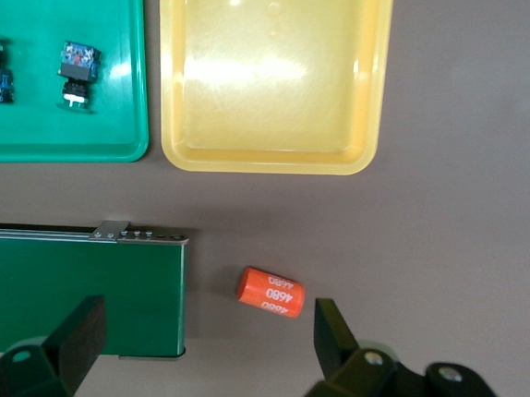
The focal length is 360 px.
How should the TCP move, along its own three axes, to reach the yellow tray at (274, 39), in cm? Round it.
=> 6 cm to the right, then 20 cm up, then 30 cm forward
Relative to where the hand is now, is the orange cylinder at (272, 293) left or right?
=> right
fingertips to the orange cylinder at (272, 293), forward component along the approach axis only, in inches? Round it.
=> 11 in
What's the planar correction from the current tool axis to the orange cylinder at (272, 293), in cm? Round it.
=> 6 cm to the right, then 13 cm down
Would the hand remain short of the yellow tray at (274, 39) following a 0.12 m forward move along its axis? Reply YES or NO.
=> YES
